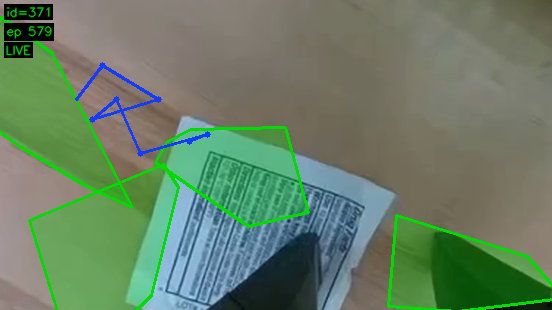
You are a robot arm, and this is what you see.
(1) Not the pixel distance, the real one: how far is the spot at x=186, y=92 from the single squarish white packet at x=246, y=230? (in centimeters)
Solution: approximately 3.2 cm
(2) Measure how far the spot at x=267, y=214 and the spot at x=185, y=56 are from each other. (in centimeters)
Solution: approximately 3.7 cm
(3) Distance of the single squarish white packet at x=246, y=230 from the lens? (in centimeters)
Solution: approximately 10.7 cm
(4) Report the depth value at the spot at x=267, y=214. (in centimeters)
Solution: approximately 10.5 cm
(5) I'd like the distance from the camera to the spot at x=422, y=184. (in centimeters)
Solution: approximately 10.1 cm
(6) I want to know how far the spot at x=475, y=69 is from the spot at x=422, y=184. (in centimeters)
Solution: approximately 2.7 cm
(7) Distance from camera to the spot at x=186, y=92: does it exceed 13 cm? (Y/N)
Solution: N
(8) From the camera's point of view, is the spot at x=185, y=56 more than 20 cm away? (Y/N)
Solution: N
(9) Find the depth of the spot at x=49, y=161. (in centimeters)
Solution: approximately 10.9 cm
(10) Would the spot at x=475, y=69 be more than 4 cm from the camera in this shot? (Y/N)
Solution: Y
